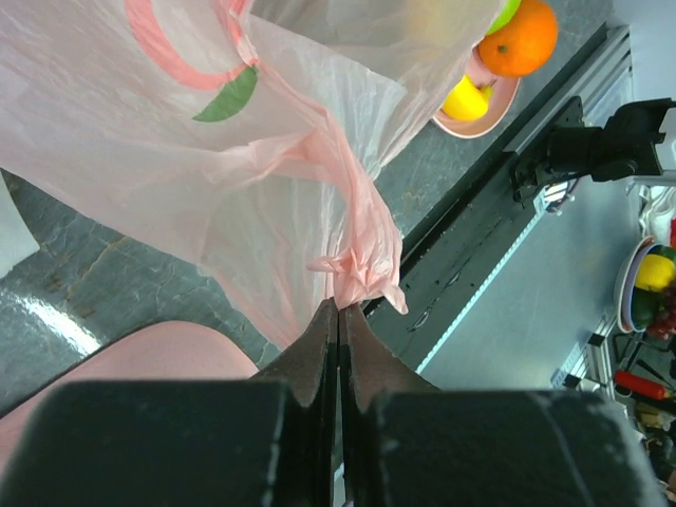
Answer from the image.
Tell me the distance from the viewpoint to pixel x=33, y=294. I need it in cm.

It's 25.1cm away.

Checking: how far is pixel x=618, y=165 from my camera right now? I need it in cm.

Estimated at 50.0cm.

Quick one: depth of pixel x=151, y=182? I need it in cm.

23.9cm or so.

Length of the straight line joining pixel x=501, y=340 and pixel x=151, y=182? I need it in cm.

Somewhere around 54.8cm.

